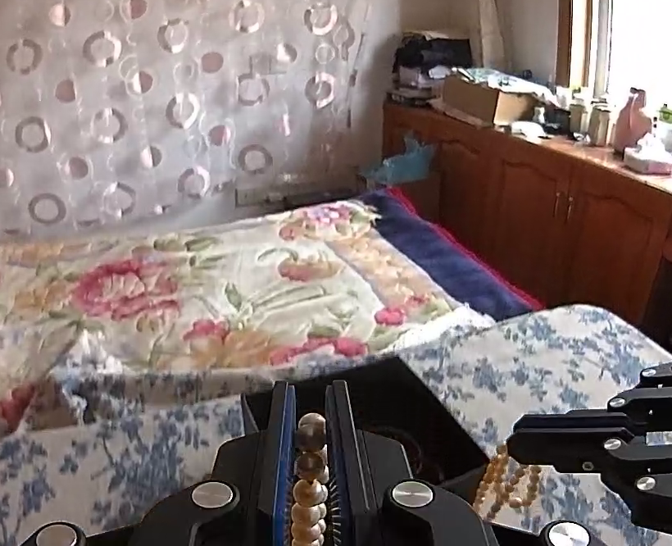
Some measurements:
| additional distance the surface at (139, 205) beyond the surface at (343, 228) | 0.6 m |
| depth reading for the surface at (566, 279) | 1.6 m |
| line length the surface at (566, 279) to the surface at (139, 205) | 1.7 m |
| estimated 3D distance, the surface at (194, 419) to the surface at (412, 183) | 1.8 m |
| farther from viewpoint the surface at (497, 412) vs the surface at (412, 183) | the surface at (412, 183) |
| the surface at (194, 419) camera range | 0.4 m |
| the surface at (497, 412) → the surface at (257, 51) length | 2.0 m |
